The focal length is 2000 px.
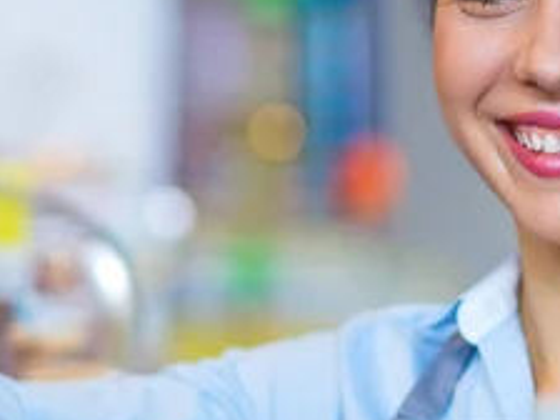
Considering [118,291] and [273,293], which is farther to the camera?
[273,293]

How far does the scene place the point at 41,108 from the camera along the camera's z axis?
8.22 ft

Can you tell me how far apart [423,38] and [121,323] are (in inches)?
71.8

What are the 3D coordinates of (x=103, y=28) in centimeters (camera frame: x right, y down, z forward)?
(-23, -24, 265)

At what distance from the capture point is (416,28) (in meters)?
3.27

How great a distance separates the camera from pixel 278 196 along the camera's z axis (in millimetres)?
3105

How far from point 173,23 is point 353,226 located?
0.42 m

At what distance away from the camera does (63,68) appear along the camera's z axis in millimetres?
2545

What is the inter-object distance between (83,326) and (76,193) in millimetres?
680

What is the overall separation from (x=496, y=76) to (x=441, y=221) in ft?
6.92

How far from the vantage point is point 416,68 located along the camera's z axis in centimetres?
328

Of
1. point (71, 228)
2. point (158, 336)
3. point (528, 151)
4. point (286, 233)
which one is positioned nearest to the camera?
point (528, 151)

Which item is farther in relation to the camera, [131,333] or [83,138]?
[83,138]

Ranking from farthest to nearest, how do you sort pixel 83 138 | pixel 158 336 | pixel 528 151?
pixel 83 138, pixel 158 336, pixel 528 151

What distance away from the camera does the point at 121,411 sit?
1.28 metres

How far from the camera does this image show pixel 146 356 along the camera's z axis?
159 centimetres

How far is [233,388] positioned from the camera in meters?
1.32

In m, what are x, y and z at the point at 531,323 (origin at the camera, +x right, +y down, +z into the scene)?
(0.17, 0.08, 1.31)

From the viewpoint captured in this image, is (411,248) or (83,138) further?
(411,248)

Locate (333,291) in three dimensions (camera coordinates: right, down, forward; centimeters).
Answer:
(8, 12, 304)

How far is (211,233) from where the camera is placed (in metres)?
3.03

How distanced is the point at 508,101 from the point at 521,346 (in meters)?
0.19

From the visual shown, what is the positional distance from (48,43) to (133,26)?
21 centimetres
